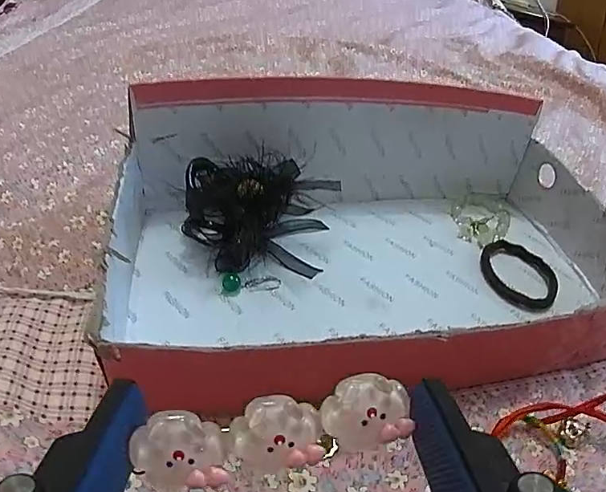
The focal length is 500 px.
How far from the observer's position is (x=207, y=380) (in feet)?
0.579

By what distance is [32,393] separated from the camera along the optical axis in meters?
0.187

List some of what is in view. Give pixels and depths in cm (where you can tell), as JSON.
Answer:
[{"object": "black hair tie", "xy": [519, 275]}, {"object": "hair clip", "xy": [281, 438], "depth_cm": 10.0}, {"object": "black feathered hairpiece", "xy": [249, 213], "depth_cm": 25.6}, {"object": "red box", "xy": [358, 362]}]

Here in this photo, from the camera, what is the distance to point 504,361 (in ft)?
0.660

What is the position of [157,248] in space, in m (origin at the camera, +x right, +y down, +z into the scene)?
(-0.085, 0.001, 0.280)

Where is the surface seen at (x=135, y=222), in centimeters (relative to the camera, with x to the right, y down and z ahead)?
(-9.5, -1.4, 26.9)

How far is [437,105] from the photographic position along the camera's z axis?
300 millimetres

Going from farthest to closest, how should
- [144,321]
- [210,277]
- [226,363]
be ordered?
[210,277], [144,321], [226,363]

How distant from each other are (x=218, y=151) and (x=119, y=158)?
101 mm

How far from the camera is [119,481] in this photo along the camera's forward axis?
0.292 feet

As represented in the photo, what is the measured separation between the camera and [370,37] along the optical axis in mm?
767

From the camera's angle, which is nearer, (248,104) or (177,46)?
(248,104)

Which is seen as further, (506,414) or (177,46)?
(177,46)

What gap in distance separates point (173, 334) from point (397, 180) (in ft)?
0.619

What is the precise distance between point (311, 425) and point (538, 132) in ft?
1.570

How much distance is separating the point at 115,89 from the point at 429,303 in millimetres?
412

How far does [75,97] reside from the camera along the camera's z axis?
47.3cm

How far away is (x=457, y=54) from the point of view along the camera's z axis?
29.83 inches
